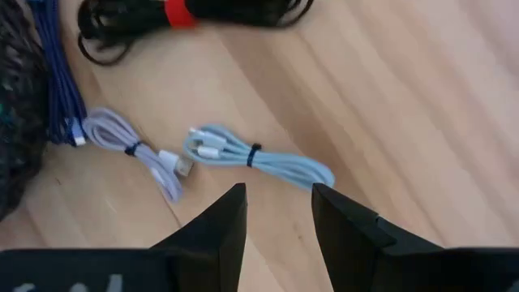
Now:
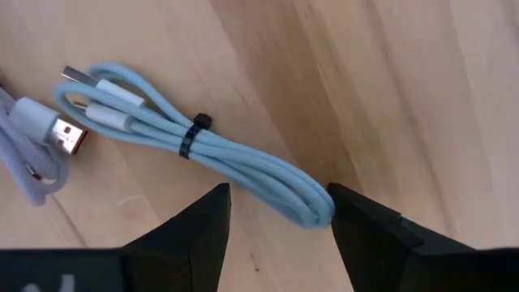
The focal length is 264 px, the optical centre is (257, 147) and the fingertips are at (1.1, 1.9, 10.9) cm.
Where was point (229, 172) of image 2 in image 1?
[275, 169]
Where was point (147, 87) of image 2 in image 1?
[227, 132]
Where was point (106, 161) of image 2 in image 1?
[202, 181]
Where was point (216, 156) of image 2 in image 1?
[266, 161]
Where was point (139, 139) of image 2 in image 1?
[223, 162]
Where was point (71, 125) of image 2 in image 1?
[185, 162]
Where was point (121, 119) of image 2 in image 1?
[216, 150]
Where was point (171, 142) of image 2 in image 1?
[242, 159]
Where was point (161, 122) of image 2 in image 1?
[236, 148]
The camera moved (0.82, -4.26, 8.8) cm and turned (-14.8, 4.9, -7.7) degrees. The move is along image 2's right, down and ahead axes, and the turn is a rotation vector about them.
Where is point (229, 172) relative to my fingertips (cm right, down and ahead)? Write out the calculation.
Match in image 1: (275, 169)
Lens distortion: small
Without the rotation = (275, 169) rotated by (14.8, -4.9, 7.7) degrees = (254, 101)
Parallax in y = 101 - 172 = -71 px
Pixels from centre = 101 - 147 = -46 px
Depth = (focal length * move down - pixels from centre * move ahead) / parallax = (264 * (-4.26) - (-46) * 8.8) / (-71) = (-1124.64 - (-404.8)) / (-71) = -719.84 / (-71) = 10.1 cm
Right of the camera = (x - centre x) * depth / focal length = (229 - 257) * 10.1 / 264 = -1.1 cm
Down from the camera = (y - centre y) * depth / focal length = (172 - 147) * 10.1 / 264 = 1.0 cm
From the fingertips = (right, down, depth) - fingertips = (-1.1, 1.0, 10.1) - (1.1, 1.9, 10.9) = (-2.2, -0.9, -0.8) cm
Would the fingertips close on that exact spot? maybe
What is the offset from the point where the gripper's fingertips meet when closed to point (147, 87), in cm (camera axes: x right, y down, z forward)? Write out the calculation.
Match in image 1: (227, 132)
Lens distortion: small
Without the rotation = (227, 132) rotated by (14.8, -4.9, 7.7) degrees = (209, 55)
Parallax in x = 209 - 147 = 62 px
Pixels from centre = 209 - 257 = -48 px
Depth = (focal length * move right - pixels from centre * move ahead) / parallax = (264 * 0.82 - (-48) * 8.8) / 62 = (216.48 - (-422.4)) / 62 = 638.88 / 62 = 10.3 cm
Right of the camera = (x - centre x) * depth / focal length = (147 - 257) * 10.3 / 264 = -4.3 cm
Down from the camera = (y - centre y) * depth / focal length = (87 - 147) * 10.3 / 264 = -2.3 cm
From the fingertips = (right, down, depth) - fingertips = (-4.3, -2.3, 10.3) - (1.1, 1.9, 10.9) = (-5.4, -4.2, -0.6) cm
Would the fingertips close on that exact spot? no
